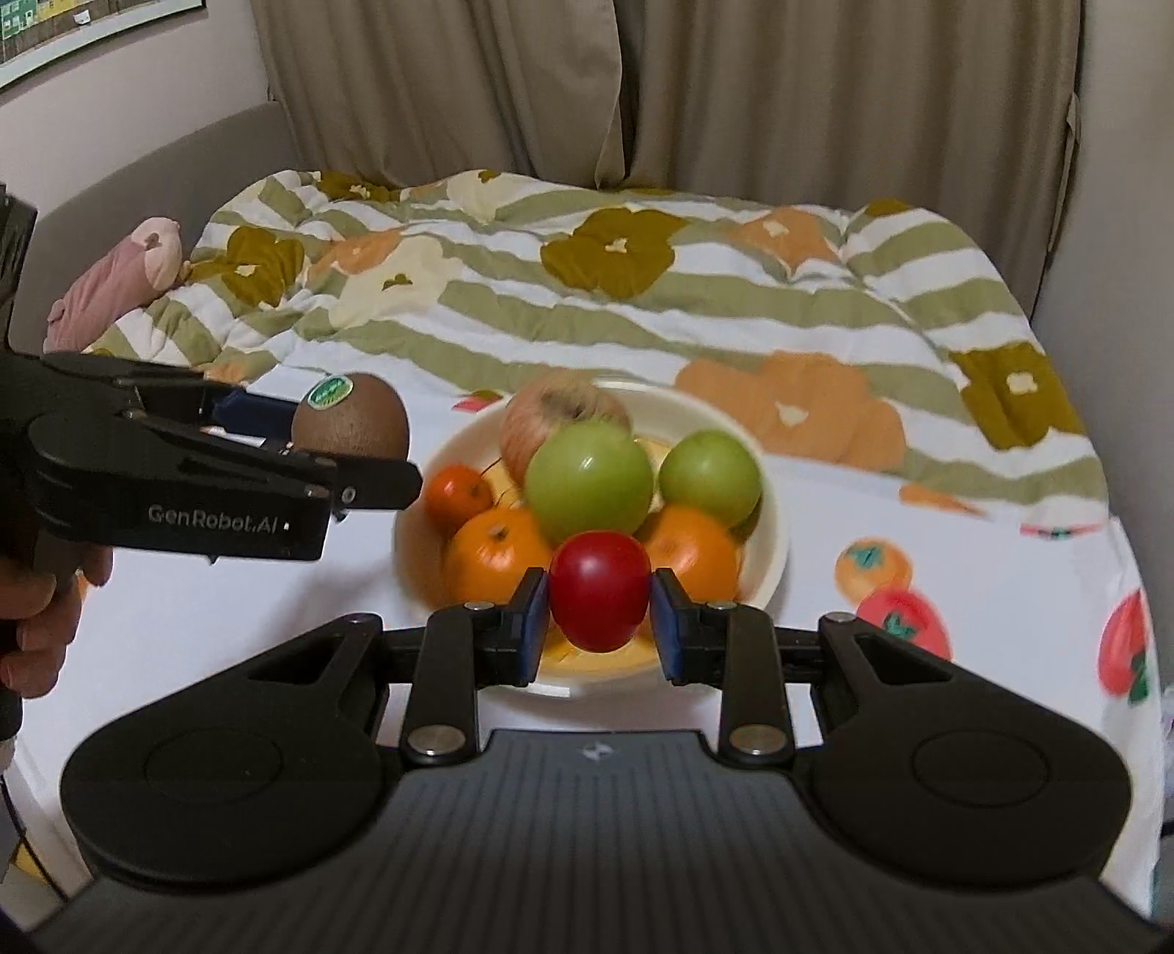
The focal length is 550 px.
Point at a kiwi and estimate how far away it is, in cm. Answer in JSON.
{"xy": [356, 415], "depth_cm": 19.0}
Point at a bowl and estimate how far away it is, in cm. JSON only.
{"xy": [666, 415], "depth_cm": 33.3}
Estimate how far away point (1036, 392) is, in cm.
56.9
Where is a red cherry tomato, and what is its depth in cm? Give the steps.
Pixel: (601, 574)
Opposite edges: (600, 531), (600, 652)
Apparent size = 652 - 531 = 121 px
True size ~ 3.2 cm
Depth = focal length * true size / apparent size = 550 * 3.2 / 121 = 14.5 cm
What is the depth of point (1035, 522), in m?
0.43
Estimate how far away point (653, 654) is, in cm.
23.9
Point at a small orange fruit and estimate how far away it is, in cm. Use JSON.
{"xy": [499, 544], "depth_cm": 23.4}
